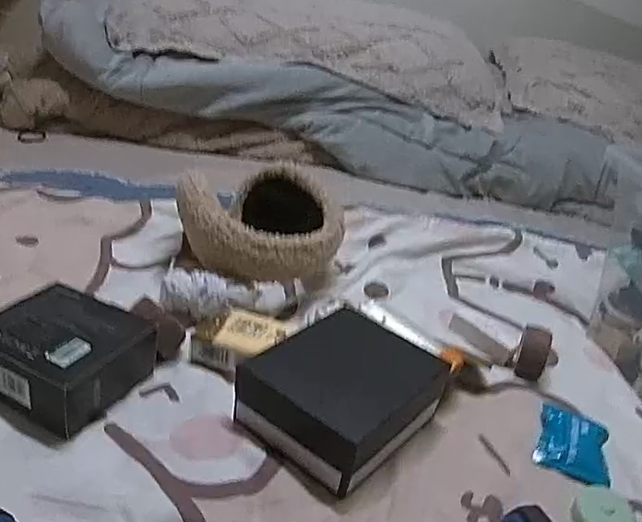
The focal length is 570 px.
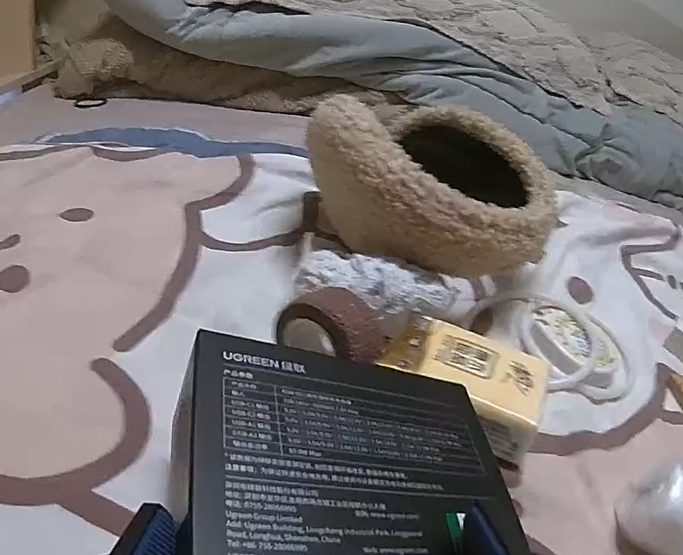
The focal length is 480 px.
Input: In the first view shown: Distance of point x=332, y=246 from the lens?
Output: ~496 millimeters
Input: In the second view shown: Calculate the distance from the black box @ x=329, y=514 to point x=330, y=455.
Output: ~17 millimeters
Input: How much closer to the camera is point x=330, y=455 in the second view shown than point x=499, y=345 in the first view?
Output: 361 millimeters
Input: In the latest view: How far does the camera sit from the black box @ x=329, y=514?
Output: ~100 millimeters
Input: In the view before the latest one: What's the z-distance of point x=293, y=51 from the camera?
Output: ~891 millimeters
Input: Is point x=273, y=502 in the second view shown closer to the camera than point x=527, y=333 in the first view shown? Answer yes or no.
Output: Yes
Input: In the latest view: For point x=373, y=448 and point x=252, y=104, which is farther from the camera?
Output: Point x=252, y=104
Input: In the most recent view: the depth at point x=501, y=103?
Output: ~636 millimeters
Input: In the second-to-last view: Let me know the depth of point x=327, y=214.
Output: ~511 millimeters
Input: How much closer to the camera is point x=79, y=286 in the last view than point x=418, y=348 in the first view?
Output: 149 millimeters
